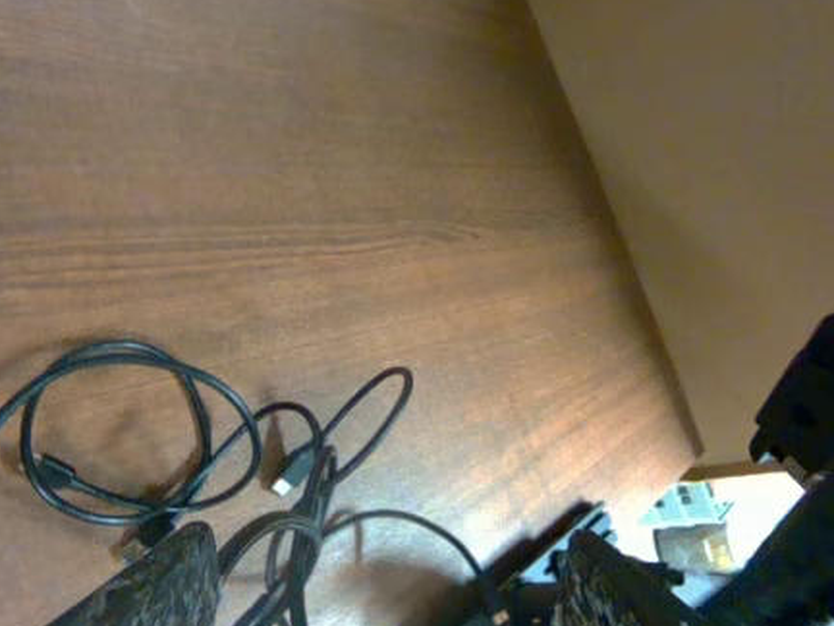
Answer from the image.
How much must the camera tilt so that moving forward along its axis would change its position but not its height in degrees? Approximately 41 degrees.
